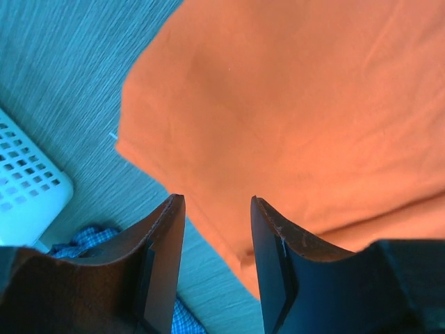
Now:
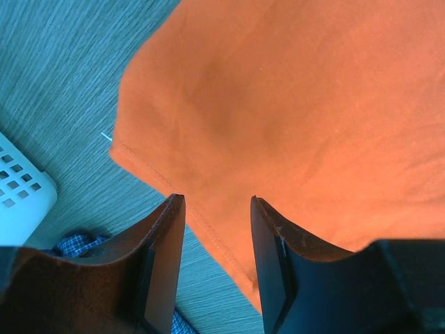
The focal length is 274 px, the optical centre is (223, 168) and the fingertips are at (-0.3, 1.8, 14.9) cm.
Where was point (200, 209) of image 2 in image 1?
[192, 194]
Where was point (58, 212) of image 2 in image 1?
[74, 208]
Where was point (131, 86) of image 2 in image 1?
[131, 90]
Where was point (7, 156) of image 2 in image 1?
[33, 157]
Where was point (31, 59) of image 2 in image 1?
[55, 76]
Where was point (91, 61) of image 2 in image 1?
[101, 74]
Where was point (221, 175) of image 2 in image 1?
[208, 161]
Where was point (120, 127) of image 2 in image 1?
[123, 125]
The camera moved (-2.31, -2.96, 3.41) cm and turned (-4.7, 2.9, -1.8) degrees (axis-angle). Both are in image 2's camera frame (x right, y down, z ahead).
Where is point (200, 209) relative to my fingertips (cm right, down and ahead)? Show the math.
Same point in image 1: (192, 194)
Lens distortion: small
Corrected for the turn = (192, 194) rotated by (4.7, -2.9, 1.8) degrees = (178, 170)
Disparity in y = 170 − 209 = -39 px
Pixels from centre = 170 − 168 = 2 px
Depth = (focal length × move down − pixels from centre × move ahead) ÷ disparity = (274 × (-2.96) − 2 × 3.41) ÷ (-39) = (-811.04 − 6.82) ÷ (-39) = -817.86 ÷ (-39) = 21.0 cm
Right of the camera = (x − centre x) × depth ÷ focal length = (200 − 223) × 21.0 ÷ 274 = -1.8 cm
Down from the camera = (y − centre y) × depth ÷ focal length = (209 − 168) × 21.0 ÷ 274 = 3.1 cm
Offset = (right, down, depth) − fingertips = (-1.8, 3.1, 21.0) − (-0.3, 1.8, 14.9) = (-1.5, 1.3, 6.1) cm
If I closed now, would that point be between the fingertips? no
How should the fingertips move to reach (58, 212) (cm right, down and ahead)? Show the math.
Same point in image 1: (74, 208)
Lens distortion: small
Corrected for the turn = (74, 208) rotated by (4.7, -2.9, 1.8) degrees = (56, 181)
Disparity in y = 181 − 212 = -31 px
Pixels from centre = 181 − 168 = 13 px
Depth = (focal length × move down − pixels from centre × move ahead) ÷ disparity = (274 × (-2.96) − 13 × 3.41) ÷ (-31) = (-811.04 − 44.33) ÷ (-31) = -855.37 ÷ (-31) = 27.6 cm
Right of the camera ≈ -16.9 cm
Down from the camera ≈ 4.5 cm
Offset = (right, down, depth) − fingertips = (-16.9, 4.5, 27.6) − (-0.3, 1.8, 14.9) = (-16.6, 2.7, 12.7) cm
If I closed now, would that point be between the fingertips? no
